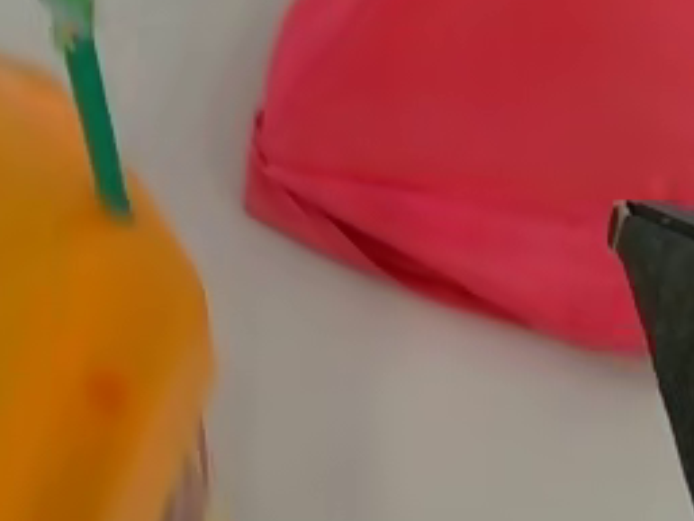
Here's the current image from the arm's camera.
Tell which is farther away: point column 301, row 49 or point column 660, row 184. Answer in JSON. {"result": "point column 301, row 49"}
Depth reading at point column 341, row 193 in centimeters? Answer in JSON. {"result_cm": 41.0}
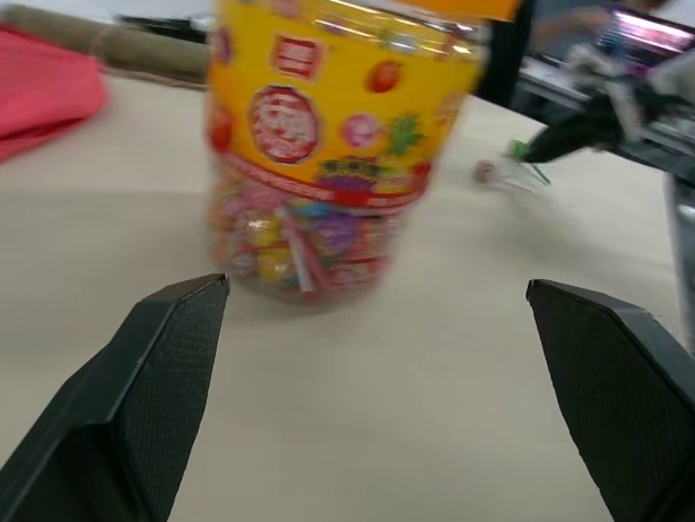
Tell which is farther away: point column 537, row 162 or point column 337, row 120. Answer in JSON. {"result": "point column 537, row 162"}
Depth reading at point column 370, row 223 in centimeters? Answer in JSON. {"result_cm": 23.0}
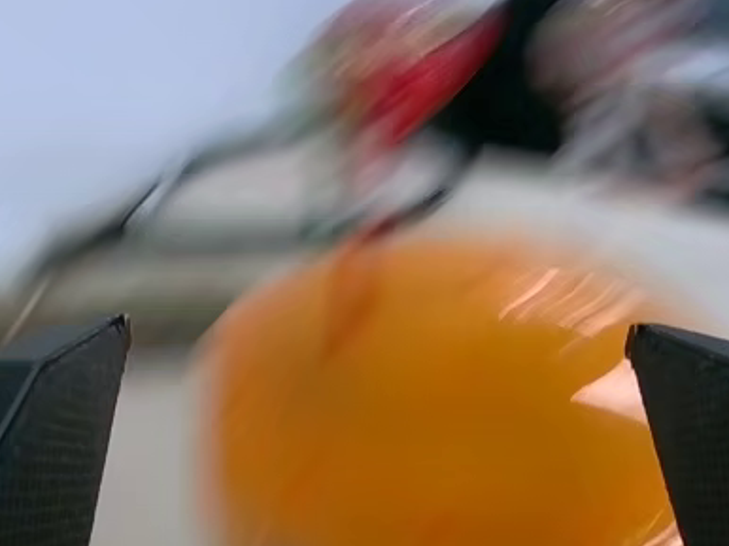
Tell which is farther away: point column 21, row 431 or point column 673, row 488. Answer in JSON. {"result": "point column 673, row 488"}
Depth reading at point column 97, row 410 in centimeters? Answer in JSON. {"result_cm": 8.9}
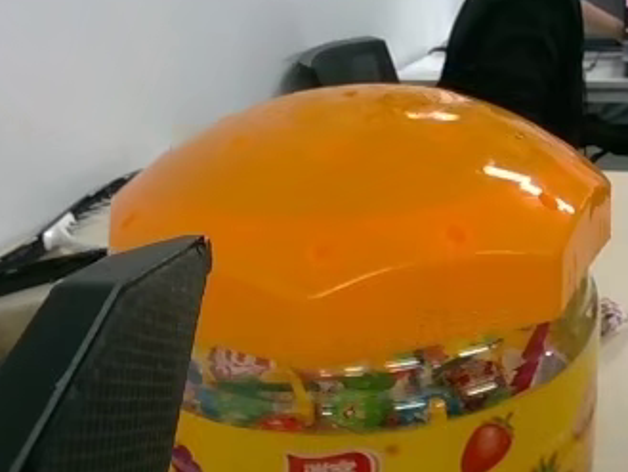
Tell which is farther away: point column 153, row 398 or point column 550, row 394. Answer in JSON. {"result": "point column 550, row 394"}
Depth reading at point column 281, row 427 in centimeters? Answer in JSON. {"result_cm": 15.8}
